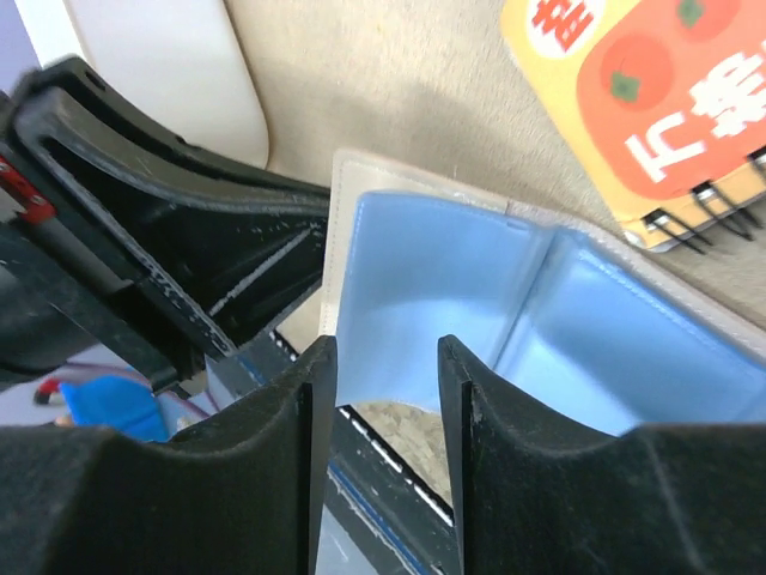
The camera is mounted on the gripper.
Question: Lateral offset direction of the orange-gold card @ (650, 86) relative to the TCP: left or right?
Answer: right

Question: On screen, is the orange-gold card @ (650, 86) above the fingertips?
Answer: yes

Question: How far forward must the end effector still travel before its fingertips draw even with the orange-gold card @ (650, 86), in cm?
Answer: 2.3

